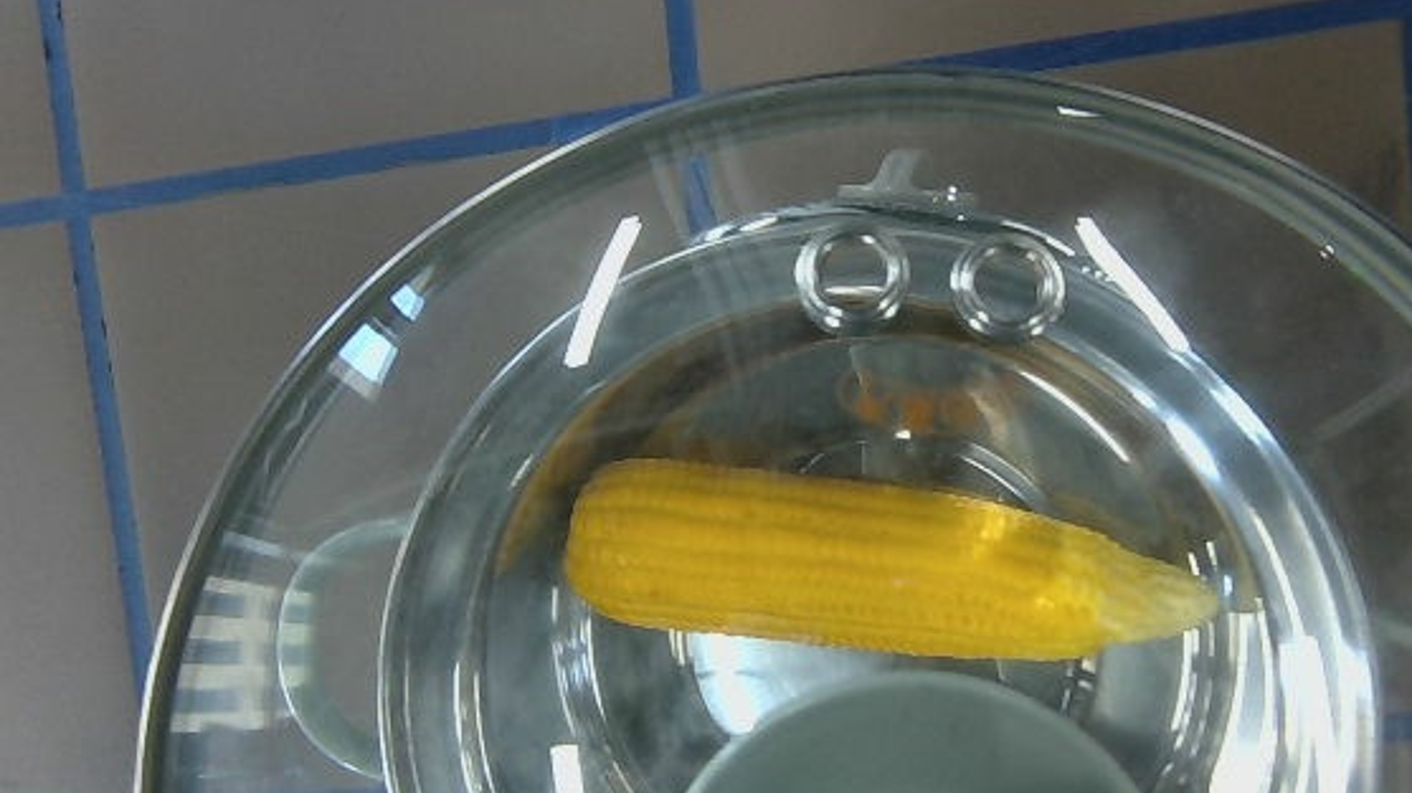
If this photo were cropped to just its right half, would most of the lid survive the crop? yes
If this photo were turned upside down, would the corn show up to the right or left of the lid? right
